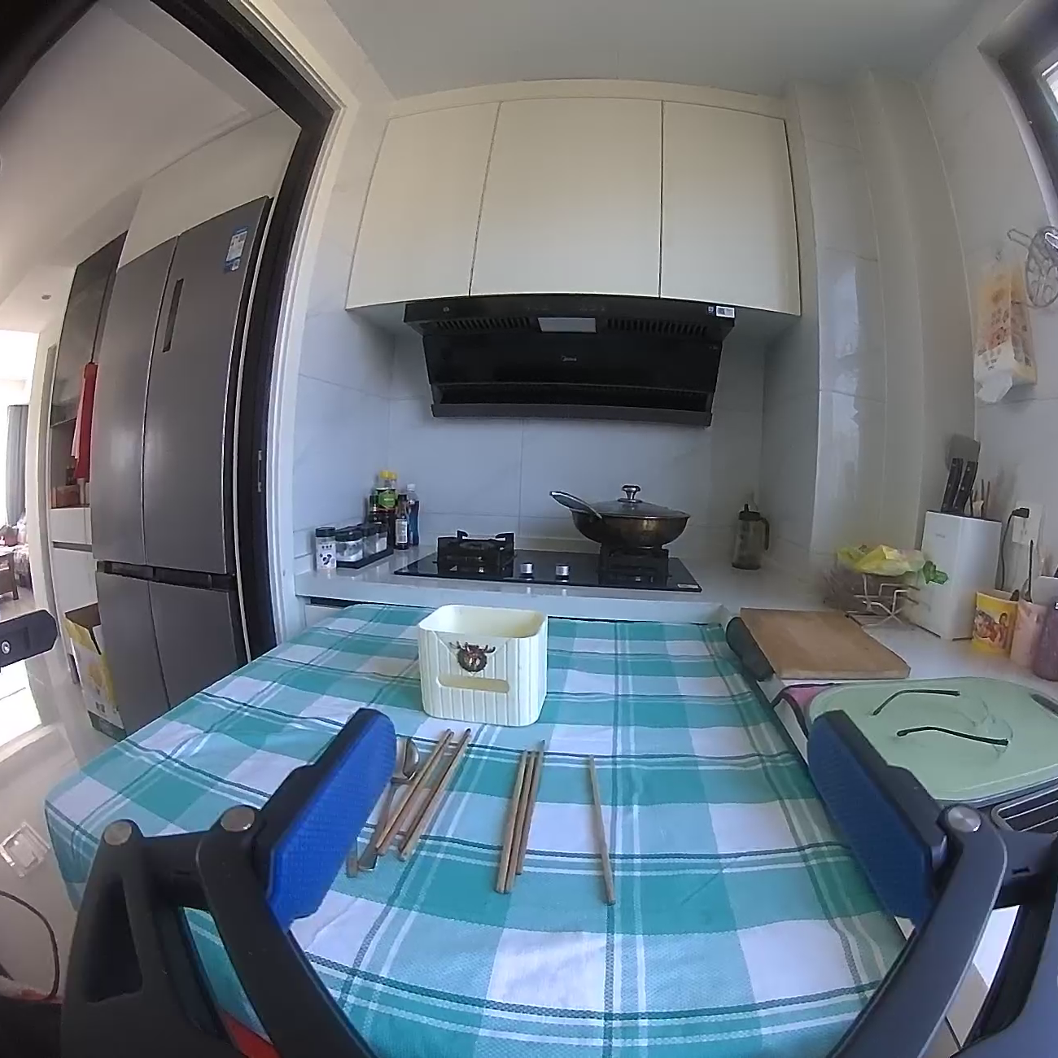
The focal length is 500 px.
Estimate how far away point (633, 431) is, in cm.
158.5
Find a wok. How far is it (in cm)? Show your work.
Location: (614, 523)
Endpoints: (572, 516), (688, 516)
Span in pixels = 688 - 572 = 116 px
True span ≈ 30.1 cm
Depth = focal length · true span / span in pixels = 500 · 30.1 / 116 = 129.7 cm
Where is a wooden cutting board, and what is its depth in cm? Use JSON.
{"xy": [804, 644], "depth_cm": 74.3}
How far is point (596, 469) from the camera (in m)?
1.608
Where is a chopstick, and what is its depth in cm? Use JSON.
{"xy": [601, 839], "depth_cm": 41.6}
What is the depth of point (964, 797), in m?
0.323
